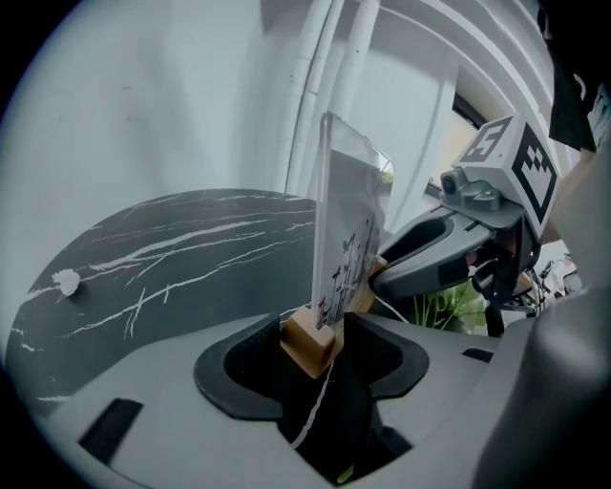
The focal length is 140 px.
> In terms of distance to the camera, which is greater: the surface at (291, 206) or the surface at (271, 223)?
The surface at (291, 206)
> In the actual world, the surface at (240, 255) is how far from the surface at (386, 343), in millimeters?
Approx. 175 millimetres
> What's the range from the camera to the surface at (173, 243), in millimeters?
Approx. 161 millimetres
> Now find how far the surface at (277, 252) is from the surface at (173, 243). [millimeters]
Approx. 153 millimetres
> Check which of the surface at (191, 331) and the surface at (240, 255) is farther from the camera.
The surface at (240, 255)
